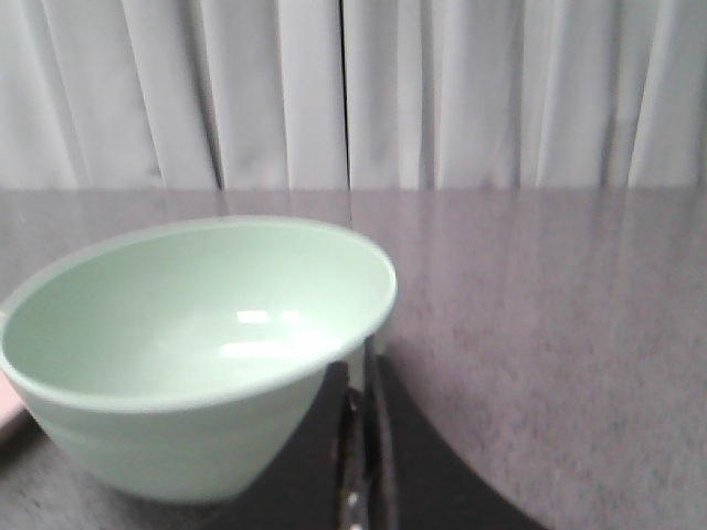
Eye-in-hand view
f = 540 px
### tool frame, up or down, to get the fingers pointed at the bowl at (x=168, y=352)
Down

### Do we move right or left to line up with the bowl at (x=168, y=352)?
Left

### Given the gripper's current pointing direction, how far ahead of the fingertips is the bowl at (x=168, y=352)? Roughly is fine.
21 cm

